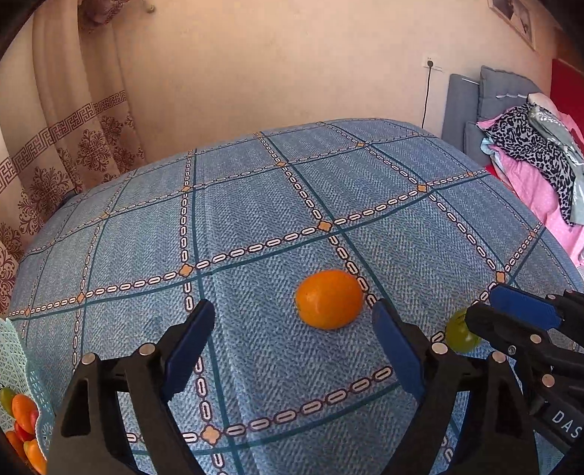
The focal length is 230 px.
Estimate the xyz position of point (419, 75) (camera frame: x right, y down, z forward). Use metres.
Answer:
(0.700, -0.893, 0.883)

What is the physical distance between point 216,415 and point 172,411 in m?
0.031

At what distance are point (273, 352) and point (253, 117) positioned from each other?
0.986m

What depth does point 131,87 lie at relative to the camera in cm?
62.6

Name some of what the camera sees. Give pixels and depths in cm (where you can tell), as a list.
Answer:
- worktop (257, 205): 23.0 cm
- patterned curtain (70, 145)
- pale lattice basket (18, 370)
- orange (328, 299): 12.7 cm
- green fruit (458, 332): 10.8 cm
- cream wall (294, 51): 74.1 cm

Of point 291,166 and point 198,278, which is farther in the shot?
point 291,166

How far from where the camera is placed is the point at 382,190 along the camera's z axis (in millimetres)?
233

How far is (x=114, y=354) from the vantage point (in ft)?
0.393

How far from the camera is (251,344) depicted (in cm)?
13.6

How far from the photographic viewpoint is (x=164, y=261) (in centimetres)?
18.5

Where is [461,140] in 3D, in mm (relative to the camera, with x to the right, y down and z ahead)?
(1023, -594, 1021)

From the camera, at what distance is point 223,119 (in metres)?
0.868

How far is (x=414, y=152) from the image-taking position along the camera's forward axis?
11.28 inches

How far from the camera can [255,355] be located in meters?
0.130

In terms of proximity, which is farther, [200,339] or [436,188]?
[436,188]

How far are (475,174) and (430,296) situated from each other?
0.247 metres

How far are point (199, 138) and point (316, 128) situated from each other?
0.712 metres

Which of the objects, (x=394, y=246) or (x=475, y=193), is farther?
(x=475, y=193)
